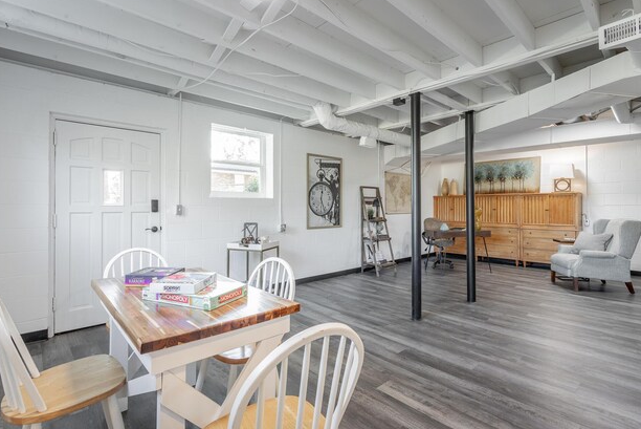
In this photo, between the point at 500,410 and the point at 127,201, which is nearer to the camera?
the point at 500,410

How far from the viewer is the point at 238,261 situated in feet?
14.3

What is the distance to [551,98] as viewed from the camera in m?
3.16

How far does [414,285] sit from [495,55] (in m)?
2.34

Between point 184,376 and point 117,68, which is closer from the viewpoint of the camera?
point 184,376

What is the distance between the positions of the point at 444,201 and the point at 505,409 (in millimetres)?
6089

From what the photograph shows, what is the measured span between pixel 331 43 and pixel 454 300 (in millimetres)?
3278

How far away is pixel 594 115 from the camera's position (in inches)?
182

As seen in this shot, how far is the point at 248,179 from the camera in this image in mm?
4576

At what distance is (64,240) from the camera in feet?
10.2

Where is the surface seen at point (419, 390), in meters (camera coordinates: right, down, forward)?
(0.65, 1.16, 2.13)

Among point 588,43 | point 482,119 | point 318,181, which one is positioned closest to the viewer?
point 588,43

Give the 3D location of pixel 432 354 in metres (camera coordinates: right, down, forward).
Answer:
(0.91, 1.14, 2.65)

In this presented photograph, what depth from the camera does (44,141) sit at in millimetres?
2998

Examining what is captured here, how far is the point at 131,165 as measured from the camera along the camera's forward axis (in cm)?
348

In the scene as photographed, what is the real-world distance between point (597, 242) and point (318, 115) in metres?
4.34

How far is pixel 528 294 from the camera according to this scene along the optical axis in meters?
4.37

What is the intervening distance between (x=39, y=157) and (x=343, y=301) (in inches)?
136

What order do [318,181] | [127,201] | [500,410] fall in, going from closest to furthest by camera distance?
1. [500,410]
2. [127,201]
3. [318,181]

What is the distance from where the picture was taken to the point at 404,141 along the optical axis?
542 cm

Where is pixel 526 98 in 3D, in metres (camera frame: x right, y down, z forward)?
(2.20, -1.24, 3.46)

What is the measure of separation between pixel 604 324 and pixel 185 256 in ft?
14.8

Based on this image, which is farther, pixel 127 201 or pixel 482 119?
pixel 482 119
